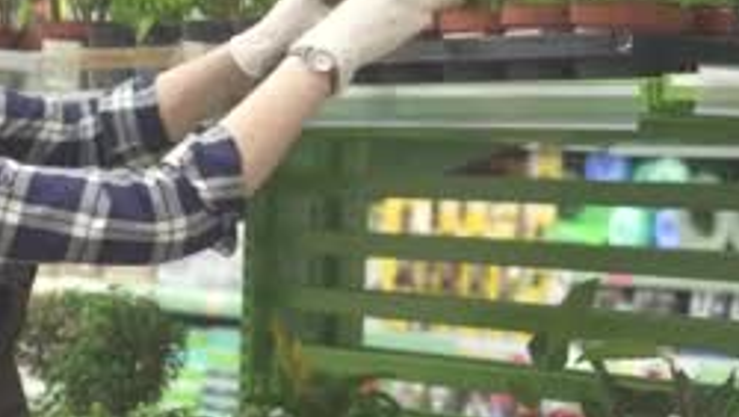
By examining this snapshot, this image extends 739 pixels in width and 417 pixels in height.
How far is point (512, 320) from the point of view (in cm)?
318

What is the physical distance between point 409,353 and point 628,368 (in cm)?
130

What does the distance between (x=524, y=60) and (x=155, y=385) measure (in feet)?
4.24

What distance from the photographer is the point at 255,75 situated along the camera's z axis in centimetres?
270

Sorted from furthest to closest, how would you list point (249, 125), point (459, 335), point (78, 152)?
point (459, 335) > point (78, 152) > point (249, 125)

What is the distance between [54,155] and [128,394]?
79cm

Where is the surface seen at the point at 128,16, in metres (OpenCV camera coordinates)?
(-0.32, -0.25, 3.13)

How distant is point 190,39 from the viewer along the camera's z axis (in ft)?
9.84

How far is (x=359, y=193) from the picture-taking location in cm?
363

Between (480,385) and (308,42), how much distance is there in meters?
1.04

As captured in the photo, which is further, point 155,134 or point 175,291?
point 175,291

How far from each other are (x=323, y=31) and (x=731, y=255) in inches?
31.9

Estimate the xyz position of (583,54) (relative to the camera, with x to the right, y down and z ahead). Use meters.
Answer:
(0.21, -0.15, 2.37)

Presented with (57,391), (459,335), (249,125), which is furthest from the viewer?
(459,335)

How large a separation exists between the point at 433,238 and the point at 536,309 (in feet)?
0.90

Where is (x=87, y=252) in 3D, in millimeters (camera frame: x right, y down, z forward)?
(-267, 42, 2253)

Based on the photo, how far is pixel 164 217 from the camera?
225 centimetres

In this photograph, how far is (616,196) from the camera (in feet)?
10.1

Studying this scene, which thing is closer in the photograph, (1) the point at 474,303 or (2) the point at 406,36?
(2) the point at 406,36

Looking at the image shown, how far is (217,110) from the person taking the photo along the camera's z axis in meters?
2.78

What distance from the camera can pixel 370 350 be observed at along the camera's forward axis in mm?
3588

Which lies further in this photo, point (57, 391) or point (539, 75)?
point (57, 391)

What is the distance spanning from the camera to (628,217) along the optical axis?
6.93 metres
